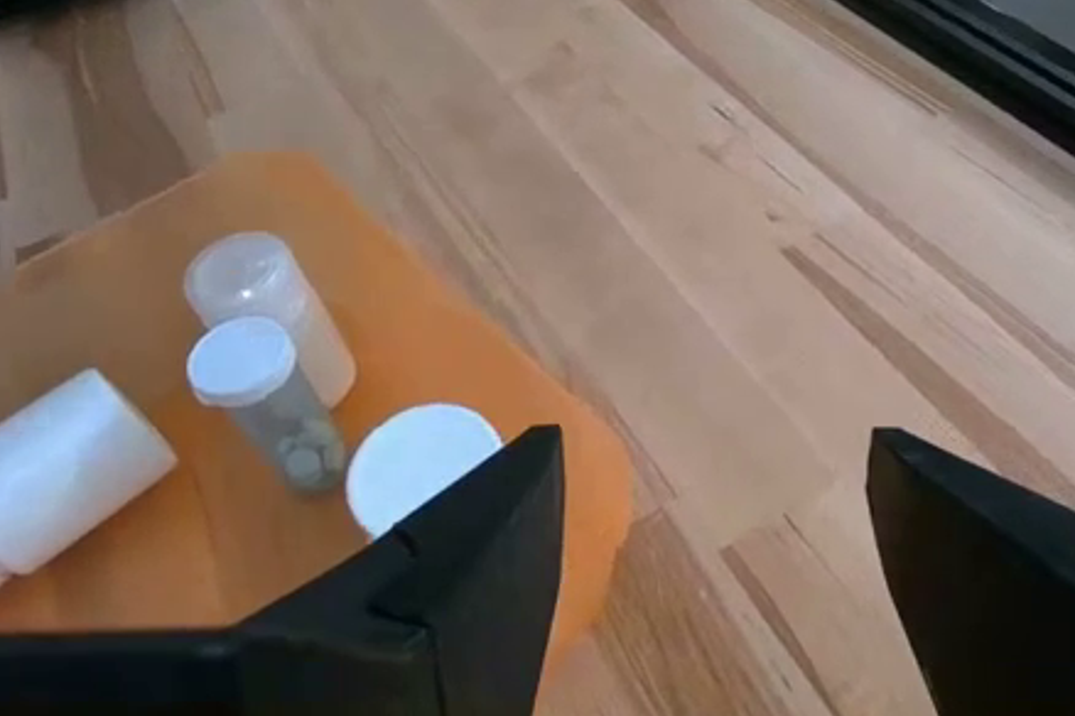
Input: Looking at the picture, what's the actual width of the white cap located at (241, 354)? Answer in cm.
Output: around 2.7 centimetres
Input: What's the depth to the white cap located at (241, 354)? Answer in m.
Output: around 0.213 metres
